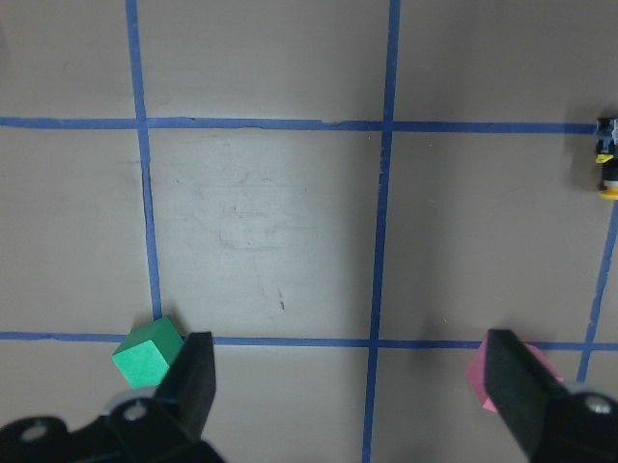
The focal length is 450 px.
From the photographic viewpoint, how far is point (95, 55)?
16.57 inches

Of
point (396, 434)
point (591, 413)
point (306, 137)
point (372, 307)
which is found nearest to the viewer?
point (591, 413)

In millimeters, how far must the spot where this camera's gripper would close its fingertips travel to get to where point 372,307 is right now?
341

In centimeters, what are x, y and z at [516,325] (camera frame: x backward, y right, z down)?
(-49.9, 22.0, 10.6)

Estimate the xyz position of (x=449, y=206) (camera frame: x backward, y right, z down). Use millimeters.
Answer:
(-461, 135, -24)

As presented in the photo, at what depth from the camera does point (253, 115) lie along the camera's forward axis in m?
0.436

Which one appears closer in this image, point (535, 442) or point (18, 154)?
point (535, 442)

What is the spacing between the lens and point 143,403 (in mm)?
102

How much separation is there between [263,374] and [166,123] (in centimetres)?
29.3

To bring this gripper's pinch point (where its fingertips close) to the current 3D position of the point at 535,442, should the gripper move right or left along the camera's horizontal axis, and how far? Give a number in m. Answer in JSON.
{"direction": "right", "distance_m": 0.037}

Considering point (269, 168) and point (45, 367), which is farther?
point (45, 367)

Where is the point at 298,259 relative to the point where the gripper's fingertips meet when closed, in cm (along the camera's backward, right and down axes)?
(-31.9, -3.1, -0.7)

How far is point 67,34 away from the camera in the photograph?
416 mm

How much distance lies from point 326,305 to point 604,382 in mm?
336

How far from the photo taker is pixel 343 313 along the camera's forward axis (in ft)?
1.627

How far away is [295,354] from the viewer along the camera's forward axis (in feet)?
1.675

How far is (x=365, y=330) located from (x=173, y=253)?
0.225m

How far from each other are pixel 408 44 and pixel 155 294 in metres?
0.362

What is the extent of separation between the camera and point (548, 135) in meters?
0.440

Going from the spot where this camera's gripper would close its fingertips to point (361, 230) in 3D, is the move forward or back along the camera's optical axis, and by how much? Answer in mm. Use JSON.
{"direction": "forward", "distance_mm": 309}

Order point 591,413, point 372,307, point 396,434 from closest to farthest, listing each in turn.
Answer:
point 591,413 < point 372,307 < point 396,434

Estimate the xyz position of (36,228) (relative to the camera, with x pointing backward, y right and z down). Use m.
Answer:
(-0.470, -0.293, -0.002)

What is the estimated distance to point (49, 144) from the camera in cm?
44.4

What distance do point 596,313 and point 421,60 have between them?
1.098ft

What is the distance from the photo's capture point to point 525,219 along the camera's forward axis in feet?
1.524

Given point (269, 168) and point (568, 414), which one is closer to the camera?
point (568, 414)

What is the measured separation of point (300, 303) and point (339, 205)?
0.117m
